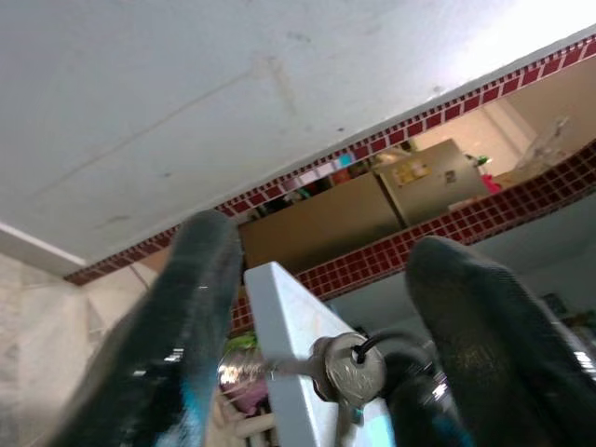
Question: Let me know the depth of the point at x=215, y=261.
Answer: 8.0 centimetres

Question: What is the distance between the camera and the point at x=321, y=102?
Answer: 86.0 centimetres

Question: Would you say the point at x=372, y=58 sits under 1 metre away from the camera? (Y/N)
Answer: Y

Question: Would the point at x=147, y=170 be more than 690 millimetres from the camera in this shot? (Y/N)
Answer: Y

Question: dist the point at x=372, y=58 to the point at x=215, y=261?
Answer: 82.7 centimetres

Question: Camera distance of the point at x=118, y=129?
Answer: 78.3 centimetres

